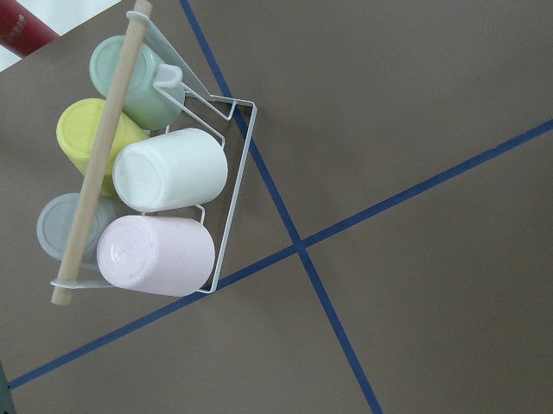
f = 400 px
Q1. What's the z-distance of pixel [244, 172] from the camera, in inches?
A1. 18.7 in

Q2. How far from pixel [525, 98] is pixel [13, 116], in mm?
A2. 635 mm

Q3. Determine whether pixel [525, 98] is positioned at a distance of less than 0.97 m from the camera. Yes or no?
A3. yes

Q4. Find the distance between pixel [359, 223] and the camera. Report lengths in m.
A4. 0.444 m

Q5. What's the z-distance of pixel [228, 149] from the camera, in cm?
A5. 48.1 cm

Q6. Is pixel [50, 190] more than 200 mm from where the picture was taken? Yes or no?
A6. yes

